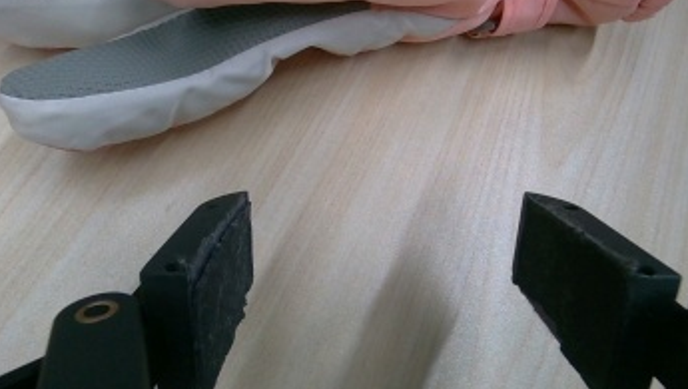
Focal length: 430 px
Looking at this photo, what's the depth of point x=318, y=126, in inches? It's 5.4 in away.
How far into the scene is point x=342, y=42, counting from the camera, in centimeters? 13.4 cm or so.
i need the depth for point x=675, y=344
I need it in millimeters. Somewhere near 60 mm.
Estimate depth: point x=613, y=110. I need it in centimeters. It's roughly 15.7 cm from the lens.
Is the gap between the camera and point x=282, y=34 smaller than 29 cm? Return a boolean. True
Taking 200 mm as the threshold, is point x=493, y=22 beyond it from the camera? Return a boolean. False
